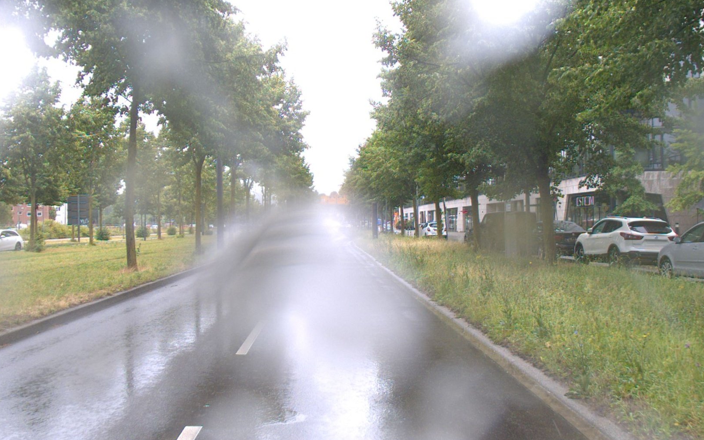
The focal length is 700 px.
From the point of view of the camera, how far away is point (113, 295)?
13.4 metres

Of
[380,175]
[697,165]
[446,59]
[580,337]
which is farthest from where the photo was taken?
[380,175]

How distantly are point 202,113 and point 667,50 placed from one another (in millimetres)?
13813

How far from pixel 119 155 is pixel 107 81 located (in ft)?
117

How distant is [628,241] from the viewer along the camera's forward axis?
2026 centimetres

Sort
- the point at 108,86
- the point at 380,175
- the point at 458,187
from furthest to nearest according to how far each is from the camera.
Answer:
the point at 380,175 → the point at 458,187 → the point at 108,86

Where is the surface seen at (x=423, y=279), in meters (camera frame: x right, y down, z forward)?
(1.71, 1.37, 16.86)

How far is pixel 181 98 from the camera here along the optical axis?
67.3 feet

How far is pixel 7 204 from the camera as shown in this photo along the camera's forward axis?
60859 mm

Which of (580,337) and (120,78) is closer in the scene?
(580,337)

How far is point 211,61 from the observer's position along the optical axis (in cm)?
2069

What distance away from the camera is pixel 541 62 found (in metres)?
18.6

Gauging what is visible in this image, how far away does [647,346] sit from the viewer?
646cm

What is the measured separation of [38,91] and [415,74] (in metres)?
26.8

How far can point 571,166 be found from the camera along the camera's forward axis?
17932mm

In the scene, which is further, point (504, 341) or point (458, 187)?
point (458, 187)

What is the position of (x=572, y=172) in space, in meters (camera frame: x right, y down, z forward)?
(6.35, -1.29, 20.41)

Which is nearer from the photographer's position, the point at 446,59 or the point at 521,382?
the point at 521,382

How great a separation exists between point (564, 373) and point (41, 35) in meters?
10.2

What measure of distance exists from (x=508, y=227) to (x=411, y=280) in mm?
9490

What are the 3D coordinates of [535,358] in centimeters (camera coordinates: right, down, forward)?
(199, 142, 764)

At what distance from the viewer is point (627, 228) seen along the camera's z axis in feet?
67.3

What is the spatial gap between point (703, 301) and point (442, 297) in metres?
4.40
